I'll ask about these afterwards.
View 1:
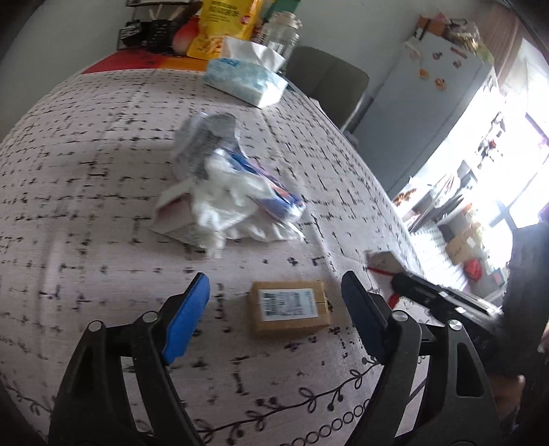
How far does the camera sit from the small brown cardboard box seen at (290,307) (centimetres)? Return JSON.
{"estimate_cm": 11.3}
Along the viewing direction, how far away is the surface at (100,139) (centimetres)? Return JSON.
{"estimate_cm": 16.6}
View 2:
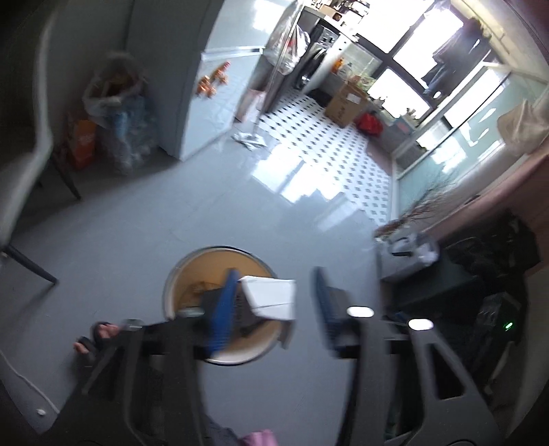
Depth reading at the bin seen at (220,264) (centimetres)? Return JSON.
{"estimate_cm": 45.7}
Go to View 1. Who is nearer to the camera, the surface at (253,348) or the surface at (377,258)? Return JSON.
{"estimate": "surface at (253,348)"}
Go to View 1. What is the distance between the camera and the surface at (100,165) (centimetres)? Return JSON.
{"estimate_cm": 14.9}
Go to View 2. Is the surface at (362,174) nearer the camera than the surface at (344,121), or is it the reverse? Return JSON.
{"estimate": "surface at (362,174)"}
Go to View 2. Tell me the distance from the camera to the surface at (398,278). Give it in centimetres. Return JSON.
{"estimate_cm": 109.6}
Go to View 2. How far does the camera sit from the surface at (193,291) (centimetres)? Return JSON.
{"estimate_cm": 54.8}
